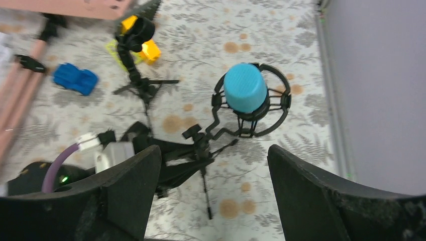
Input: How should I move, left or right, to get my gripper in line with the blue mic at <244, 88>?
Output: right
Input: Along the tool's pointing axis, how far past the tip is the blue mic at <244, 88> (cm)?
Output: 7.0
